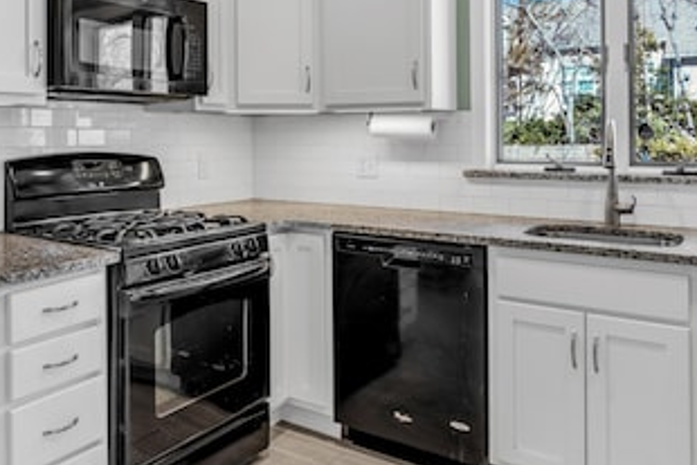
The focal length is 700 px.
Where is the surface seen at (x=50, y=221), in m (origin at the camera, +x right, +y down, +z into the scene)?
(-1.18, -0.04, 2.63)

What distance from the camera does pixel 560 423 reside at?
2.67 m

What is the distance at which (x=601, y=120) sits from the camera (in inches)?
128

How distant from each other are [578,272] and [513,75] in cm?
120

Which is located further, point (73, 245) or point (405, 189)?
point (405, 189)

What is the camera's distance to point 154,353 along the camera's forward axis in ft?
7.65

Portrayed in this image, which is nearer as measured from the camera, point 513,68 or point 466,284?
point 466,284

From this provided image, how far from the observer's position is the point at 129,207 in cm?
299

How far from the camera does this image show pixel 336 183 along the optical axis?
3725 millimetres

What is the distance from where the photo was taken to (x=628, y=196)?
10.2 ft

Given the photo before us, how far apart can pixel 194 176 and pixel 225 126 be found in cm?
37

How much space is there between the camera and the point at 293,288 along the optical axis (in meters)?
3.11

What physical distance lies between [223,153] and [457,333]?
1585 mm

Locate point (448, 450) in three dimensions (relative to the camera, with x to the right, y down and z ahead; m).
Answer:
(0.35, 0.80, 2.88)

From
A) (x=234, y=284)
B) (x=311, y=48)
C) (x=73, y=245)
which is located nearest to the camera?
(x=73, y=245)

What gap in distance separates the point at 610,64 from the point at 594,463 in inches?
63.3

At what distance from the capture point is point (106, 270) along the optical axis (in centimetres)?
214

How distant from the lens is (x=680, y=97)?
3.11 meters

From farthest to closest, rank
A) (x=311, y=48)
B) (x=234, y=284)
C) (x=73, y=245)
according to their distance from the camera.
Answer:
(x=311, y=48), (x=234, y=284), (x=73, y=245)

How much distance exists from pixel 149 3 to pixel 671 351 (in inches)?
84.9

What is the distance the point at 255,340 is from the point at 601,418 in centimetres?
124

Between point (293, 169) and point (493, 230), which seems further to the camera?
point (293, 169)

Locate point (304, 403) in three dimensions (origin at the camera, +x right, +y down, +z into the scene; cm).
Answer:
(-21, 73, 319)
